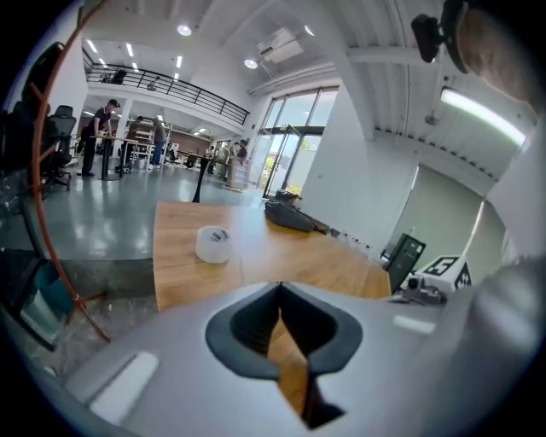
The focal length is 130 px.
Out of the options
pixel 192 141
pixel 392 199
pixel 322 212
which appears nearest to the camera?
pixel 392 199

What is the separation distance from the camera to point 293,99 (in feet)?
12.624

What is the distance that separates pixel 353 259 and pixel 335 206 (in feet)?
7.565

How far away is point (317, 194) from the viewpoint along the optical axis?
3073 mm

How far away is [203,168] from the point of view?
4.931ft

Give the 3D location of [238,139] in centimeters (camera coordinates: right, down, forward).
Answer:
(-173.5, -361.1, 523.6)

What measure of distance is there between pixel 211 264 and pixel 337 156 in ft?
10.898

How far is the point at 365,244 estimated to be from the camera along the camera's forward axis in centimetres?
221.8

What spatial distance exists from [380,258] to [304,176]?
284.9 centimetres

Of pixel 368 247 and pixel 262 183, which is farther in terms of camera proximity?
pixel 262 183

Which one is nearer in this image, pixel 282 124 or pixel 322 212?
pixel 322 212

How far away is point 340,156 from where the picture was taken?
2682mm

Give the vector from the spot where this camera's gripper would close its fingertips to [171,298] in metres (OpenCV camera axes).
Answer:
(-0.214, 0.104, 0.076)

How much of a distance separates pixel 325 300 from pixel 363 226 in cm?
284.8

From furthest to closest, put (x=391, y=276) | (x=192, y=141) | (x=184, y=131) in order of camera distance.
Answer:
(x=192, y=141) → (x=184, y=131) → (x=391, y=276)

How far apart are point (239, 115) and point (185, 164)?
3178 mm

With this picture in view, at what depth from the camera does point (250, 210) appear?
881 mm

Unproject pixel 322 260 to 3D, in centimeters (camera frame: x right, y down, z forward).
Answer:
(21.2, 19.4, 55.1)

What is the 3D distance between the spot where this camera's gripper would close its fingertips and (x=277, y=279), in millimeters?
274

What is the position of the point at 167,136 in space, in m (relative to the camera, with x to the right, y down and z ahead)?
(-3.810, -2.856, 3.257)

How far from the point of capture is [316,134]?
342.1 centimetres

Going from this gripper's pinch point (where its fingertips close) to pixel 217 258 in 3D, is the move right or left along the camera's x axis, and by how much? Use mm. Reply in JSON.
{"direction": "left", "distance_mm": 168}

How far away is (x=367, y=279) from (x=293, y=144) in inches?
168.31

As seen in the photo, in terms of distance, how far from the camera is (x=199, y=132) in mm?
4310

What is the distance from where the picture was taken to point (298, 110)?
3737mm

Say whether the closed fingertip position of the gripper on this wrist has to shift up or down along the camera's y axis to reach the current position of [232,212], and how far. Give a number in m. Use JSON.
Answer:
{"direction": "up", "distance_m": 0.090}

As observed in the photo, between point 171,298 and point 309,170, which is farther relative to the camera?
point 309,170
